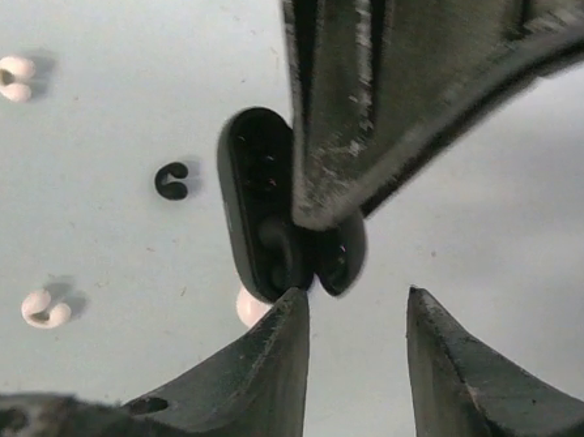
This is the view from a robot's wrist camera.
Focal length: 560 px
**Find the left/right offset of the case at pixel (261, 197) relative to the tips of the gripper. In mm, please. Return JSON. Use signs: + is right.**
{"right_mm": -32}

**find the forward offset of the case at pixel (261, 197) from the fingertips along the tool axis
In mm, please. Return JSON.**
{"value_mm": 47}

